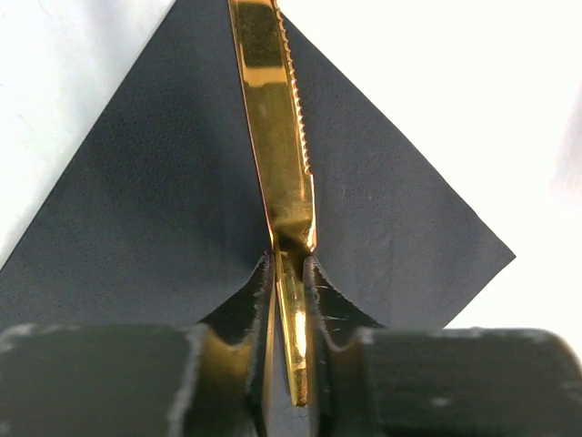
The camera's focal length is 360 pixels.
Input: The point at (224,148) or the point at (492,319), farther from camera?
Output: the point at (492,319)
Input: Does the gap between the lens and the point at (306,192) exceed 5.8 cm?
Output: yes
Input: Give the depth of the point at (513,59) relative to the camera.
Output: 14.1 cm
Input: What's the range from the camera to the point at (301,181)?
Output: 12.9 cm
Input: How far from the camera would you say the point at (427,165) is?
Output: 15.2 cm
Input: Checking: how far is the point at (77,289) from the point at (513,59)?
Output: 19.3 cm
